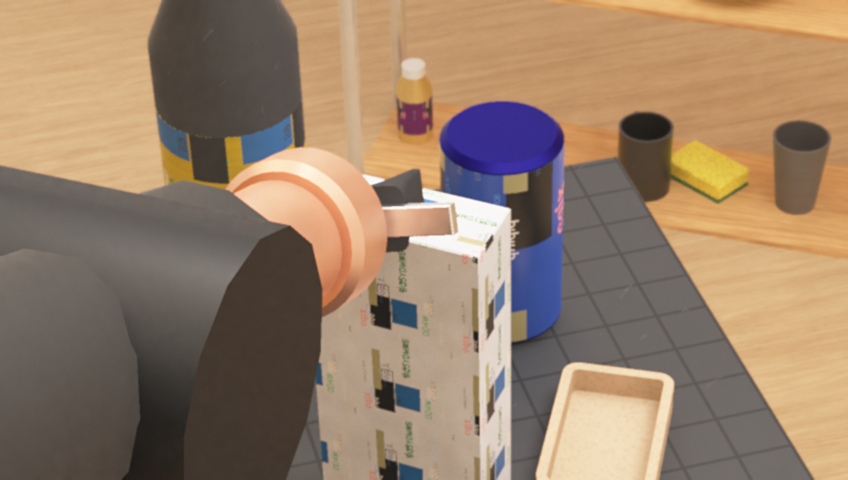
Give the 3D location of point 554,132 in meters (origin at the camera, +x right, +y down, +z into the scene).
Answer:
(0.068, -0.056, 1.071)

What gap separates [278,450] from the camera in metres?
0.666

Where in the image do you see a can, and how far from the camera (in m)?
(519,180), 1.053 m

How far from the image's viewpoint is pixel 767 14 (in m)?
2.322

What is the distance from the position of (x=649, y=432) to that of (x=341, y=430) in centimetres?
17.8

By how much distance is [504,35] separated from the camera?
113.34 inches

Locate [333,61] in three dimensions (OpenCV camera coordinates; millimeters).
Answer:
(-126, -248, 2836)

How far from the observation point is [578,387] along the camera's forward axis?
108.6cm

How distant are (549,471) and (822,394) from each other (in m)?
1.294

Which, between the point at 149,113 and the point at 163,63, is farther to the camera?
the point at 149,113

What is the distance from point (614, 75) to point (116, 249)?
2.217 m

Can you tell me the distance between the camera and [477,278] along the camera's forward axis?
0.884m

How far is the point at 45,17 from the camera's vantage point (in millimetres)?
2950

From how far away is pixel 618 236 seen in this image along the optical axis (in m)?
1.199

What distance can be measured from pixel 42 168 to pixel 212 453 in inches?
82.18

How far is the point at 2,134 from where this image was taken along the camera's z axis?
271.3 cm

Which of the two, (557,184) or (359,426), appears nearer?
(359,426)

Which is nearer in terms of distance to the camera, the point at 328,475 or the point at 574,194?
the point at 328,475
